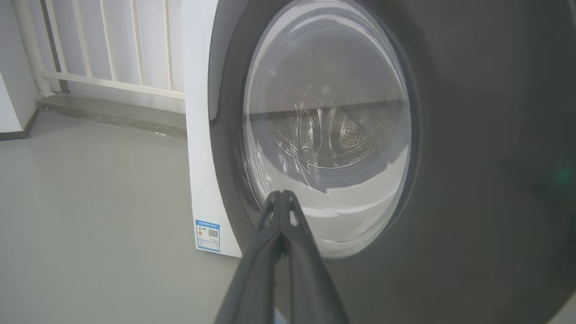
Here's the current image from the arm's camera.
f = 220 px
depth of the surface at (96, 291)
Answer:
The depth is 20.3 in.
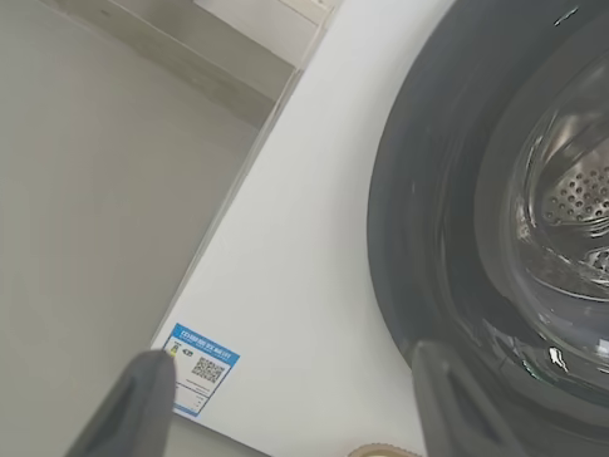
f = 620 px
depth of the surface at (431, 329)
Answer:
The depth is 19.0 in.
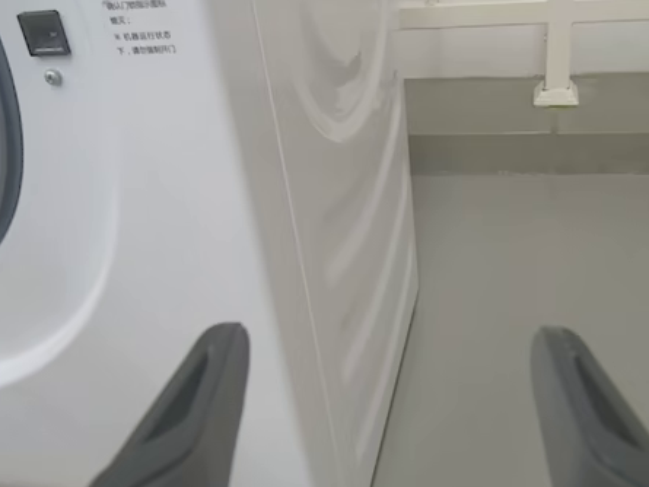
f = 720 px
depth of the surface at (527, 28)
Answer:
The depth is 48.4 in.
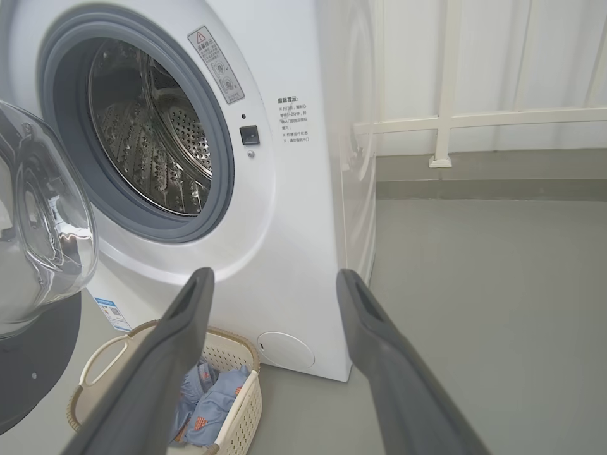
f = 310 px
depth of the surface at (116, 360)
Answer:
The depth is 20.5 in.
